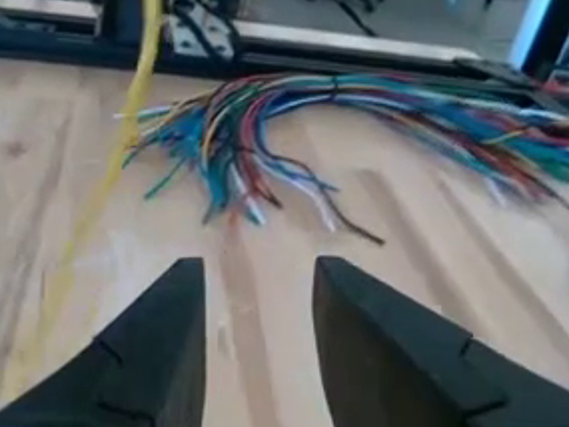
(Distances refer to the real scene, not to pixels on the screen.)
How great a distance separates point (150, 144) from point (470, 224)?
204 mm

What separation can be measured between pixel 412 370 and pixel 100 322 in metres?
0.222

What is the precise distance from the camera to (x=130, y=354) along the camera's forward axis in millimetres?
70

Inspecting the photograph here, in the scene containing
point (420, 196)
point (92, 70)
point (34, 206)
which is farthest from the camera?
point (92, 70)

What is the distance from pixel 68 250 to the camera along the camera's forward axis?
30.6cm

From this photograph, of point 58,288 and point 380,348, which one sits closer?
point 380,348

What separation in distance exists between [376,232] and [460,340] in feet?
0.999

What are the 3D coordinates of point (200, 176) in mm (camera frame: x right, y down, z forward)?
(-52, -23, 391)

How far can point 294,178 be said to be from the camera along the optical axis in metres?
0.408

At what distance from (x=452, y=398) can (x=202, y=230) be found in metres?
0.287

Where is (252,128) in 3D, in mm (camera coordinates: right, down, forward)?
(-23, -58, 443)

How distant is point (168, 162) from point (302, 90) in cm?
15.7

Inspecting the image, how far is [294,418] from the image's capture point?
25.4cm

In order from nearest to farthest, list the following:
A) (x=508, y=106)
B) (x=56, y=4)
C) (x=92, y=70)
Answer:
(x=92, y=70)
(x=508, y=106)
(x=56, y=4)

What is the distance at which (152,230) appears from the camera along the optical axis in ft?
1.100

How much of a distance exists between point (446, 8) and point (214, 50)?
379.6 centimetres

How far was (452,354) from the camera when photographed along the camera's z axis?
2.96 inches

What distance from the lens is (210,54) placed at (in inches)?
20.40

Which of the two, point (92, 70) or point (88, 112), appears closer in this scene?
point (88, 112)

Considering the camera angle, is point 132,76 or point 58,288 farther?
point 132,76

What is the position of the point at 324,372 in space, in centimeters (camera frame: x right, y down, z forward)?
(0.6, 2.4, 10.1)

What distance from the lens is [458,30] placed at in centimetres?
362.7

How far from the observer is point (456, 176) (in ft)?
1.530
